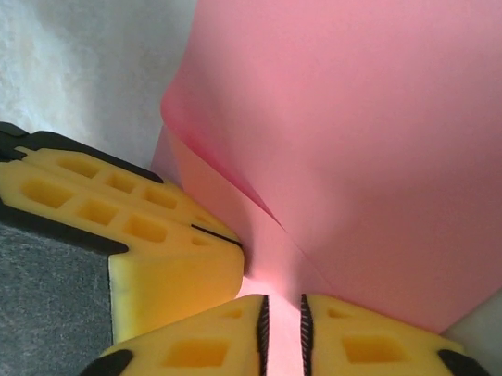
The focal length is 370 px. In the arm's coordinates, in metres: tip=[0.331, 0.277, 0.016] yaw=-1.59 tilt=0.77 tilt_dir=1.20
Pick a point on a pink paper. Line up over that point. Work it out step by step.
Pink paper: pixel (383, 96)
Going straight down, the gripper lands at: (300, 303)
Error right in the picture ≈ 0.021 m
Error up in the picture ≈ 0.054 m
Picture right, in the arm's axes = (cos(yaw), sin(yaw)) = (cos(-1.59), sin(-1.59)) = (-0.019, -1.000)
Picture up, in the arm's axes = (-sin(yaw), cos(yaw)) = (1.000, -0.019)
Move = error right × picture right + error up × picture up = 0.021 × (-0.019, -1.000) + 0.054 × (1.000, -0.019) = (0.054, -0.022) m
New position = tip + move = (0.331, 0.277) + (0.054, -0.022) = (0.385, 0.255) m
Length of the move = √(0.054² + (-0.022)²) = 0.058 m
Already lined up (within 0.02 m)? 0.058 ≥ 0.02, so no
